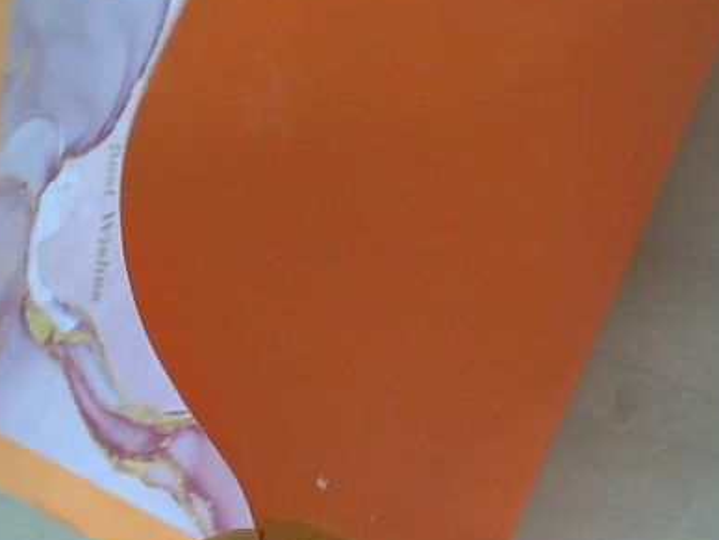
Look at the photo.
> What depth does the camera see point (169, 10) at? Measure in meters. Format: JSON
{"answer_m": 0.184}
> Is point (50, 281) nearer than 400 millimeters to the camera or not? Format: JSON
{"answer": true}
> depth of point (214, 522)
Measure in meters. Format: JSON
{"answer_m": 0.167}
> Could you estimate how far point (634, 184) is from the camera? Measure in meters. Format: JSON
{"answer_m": 0.179}
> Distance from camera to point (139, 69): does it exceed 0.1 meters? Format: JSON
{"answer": true}
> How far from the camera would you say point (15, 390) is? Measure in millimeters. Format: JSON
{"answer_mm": 216}
